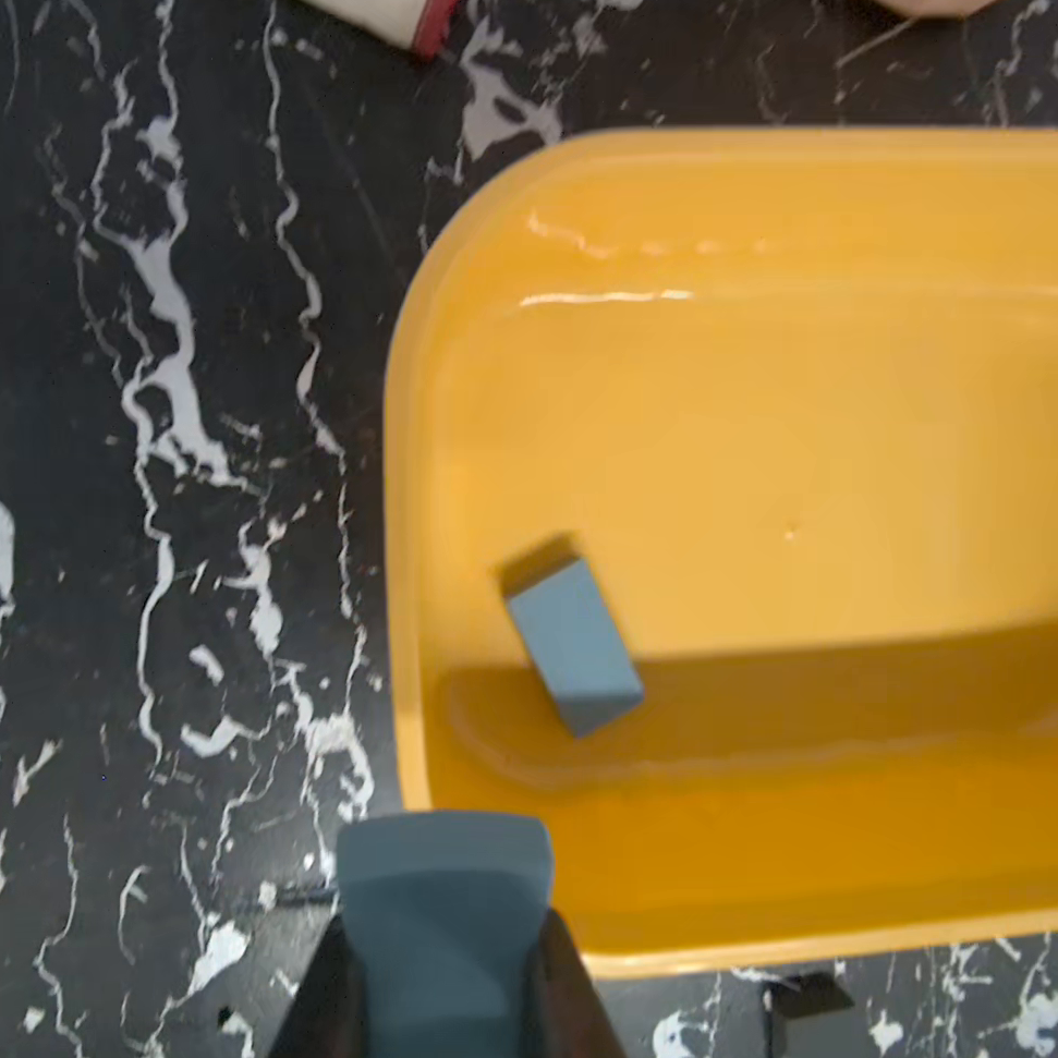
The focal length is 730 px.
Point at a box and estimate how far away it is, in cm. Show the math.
Position in the image: (573, 636)
Edges: (542, 577), (611, 721)
Apparent size = sqrt((611 - 542)^2 + (721 - 577)^2) = 160 px
Physical size ≈ 4.4 cm
Distance from the camera = focal length * physical size / apparent size = 730 * 4.4 / 160 = 20.1 cm
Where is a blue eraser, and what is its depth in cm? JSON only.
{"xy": [441, 874], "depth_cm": 8.2}
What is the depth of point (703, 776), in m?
0.217
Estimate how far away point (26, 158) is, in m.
0.189
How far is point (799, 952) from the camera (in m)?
0.158
